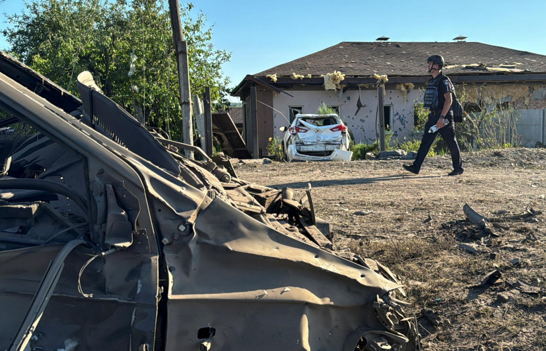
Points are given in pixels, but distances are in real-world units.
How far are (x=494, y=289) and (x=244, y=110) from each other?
2081cm

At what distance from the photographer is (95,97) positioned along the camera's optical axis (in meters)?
2.67

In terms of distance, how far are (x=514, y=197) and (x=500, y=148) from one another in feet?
20.8

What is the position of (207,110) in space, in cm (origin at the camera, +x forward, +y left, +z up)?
(1102, 162, 161)

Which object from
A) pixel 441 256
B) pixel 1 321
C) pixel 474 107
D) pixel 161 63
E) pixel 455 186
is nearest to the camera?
pixel 1 321

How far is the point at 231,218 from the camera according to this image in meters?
2.12

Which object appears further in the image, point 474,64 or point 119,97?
point 474,64

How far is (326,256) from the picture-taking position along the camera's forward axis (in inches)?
87.6

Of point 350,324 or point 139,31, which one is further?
point 139,31

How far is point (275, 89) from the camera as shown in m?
17.6

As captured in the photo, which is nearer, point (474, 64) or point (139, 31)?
point (139, 31)

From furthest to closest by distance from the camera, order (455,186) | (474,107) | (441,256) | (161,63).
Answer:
(474,107), (161,63), (455,186), (441,256)

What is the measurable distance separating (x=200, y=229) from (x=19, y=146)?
2.43 m

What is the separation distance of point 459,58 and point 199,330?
2253 centimetres

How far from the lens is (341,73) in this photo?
1814 centimetres

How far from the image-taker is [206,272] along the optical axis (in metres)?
2.01

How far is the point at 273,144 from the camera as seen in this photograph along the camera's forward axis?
56.3ft

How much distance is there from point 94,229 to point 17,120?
2081mm

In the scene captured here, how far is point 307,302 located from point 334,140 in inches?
411

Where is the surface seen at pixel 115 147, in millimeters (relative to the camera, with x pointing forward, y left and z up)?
(2121, 754, 134)

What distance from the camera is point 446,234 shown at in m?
4.73

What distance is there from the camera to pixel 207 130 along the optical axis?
11.1m

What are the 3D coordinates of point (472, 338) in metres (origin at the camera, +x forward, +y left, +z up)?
(2.97, -1.34, -1.09)
